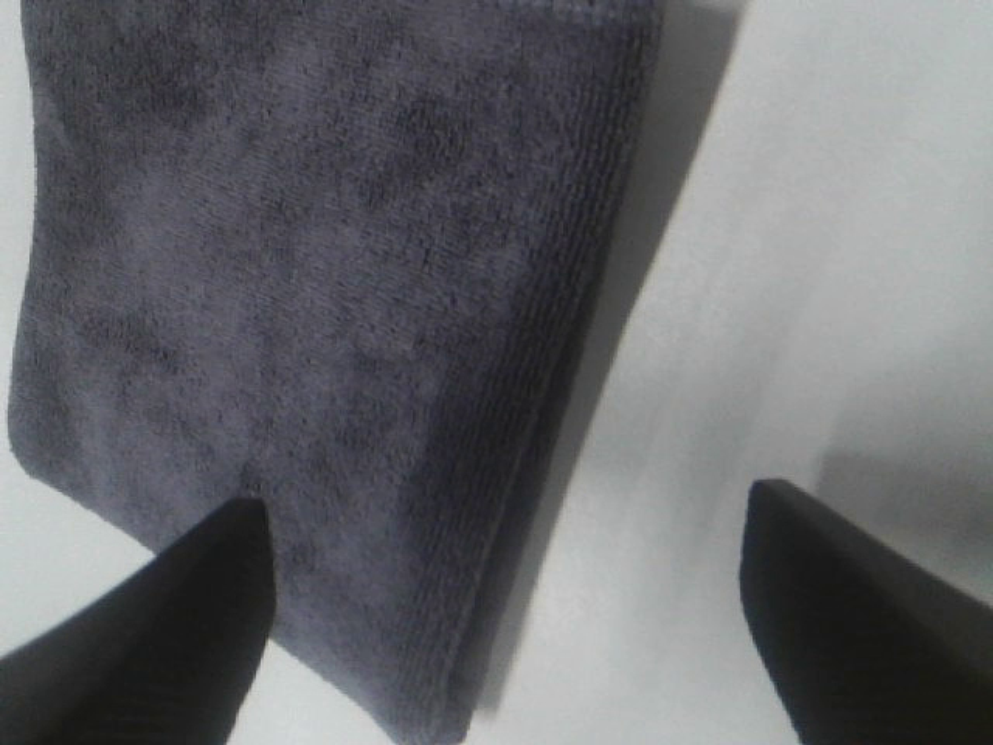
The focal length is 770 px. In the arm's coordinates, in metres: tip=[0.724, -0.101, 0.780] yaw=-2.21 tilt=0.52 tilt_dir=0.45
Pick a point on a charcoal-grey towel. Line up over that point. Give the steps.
Charcoal-grey towel: at (321, 216)
Going straight down, the gripper lands at: (596, 467)
Error right in the picture ≈ -0.059 m
Error up in the picture ≈ 0.052 m
Picture right, in the arm's axes = (cos(yaw), sin(yaw)) = (cos(-2.21), sin(-2.21)) = (-0.597, -0.803)
Picture up, in the arm's axes = (-sin(yaw), cos(yaw)) = (0.803, -0.597)
Move = error right × picture right + error up × picture up = -0.059 × (-0.597, -0.803) + 0.052 × (0.803, -0.597) = (0.077, 0.016) m
Goal = tip + move = (0.724, -0.101) + (0.077, 0.016) = (0.801, -0.085) m
Distance to move = √(0.077² + 0.016²) = 0.079 m
Already lined up (within 0.02 m)? 0.079 ≥ 0.02, so no
